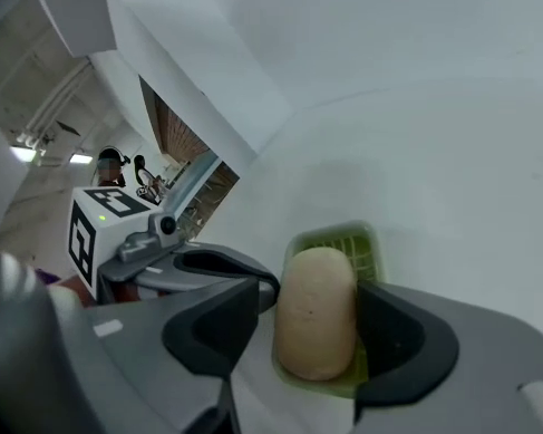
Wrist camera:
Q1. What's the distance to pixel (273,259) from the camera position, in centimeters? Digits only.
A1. 22.0

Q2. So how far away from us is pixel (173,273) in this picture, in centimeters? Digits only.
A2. 12.3

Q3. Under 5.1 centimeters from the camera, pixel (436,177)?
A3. No.

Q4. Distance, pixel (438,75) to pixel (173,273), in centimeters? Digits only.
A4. 45.6

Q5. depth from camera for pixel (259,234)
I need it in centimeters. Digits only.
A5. 26.6

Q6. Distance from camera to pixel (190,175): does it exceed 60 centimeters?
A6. Yes.

